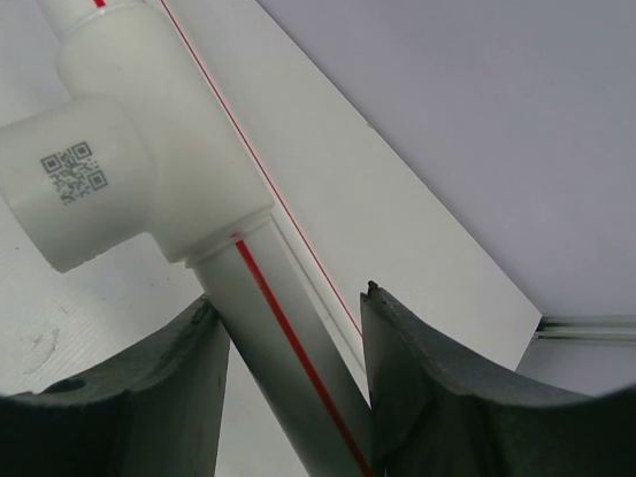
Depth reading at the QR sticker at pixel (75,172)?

0.098 m

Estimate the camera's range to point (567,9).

0.391 m

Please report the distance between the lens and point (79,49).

0.108 m

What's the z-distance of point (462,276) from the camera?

0.661 m

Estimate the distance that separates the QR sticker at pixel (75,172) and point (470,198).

0.594 m

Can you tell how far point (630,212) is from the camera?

0.496 m

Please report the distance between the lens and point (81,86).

0.109 m

